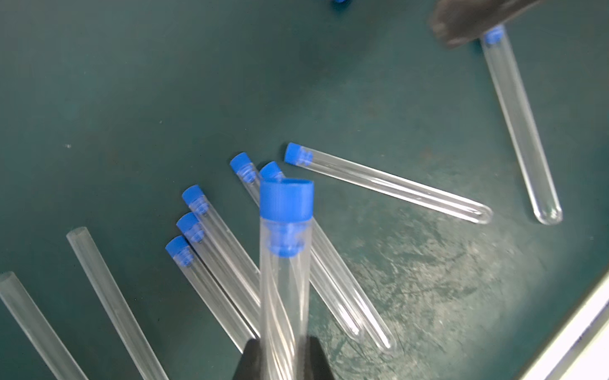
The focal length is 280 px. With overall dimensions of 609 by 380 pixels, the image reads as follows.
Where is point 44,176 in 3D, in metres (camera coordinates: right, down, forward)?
(-0.223, -0.011, 0.223)

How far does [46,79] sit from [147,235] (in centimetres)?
16.5

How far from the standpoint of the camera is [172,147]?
0.228 m

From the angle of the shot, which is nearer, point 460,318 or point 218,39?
point 460,318

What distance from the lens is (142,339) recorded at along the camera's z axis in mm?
205

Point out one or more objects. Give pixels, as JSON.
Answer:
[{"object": "clear test tube", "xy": [284, 296]}, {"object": "blue stopper", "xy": [286, 200]}]

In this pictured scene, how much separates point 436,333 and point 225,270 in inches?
6.41

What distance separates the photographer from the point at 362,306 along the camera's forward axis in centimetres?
20.8

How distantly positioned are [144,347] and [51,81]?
0.231 m

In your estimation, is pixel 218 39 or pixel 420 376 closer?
pixel 420 376

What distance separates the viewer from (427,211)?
0.222 meters

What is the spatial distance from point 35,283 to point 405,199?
12.03 inches

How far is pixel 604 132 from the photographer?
0.762 ft

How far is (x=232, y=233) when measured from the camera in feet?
0.715

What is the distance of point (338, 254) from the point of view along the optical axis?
0.217 metres

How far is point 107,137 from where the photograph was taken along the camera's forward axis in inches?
9.01

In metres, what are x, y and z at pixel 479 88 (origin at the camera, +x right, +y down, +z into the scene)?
(0.137, -0.074, 0.237)
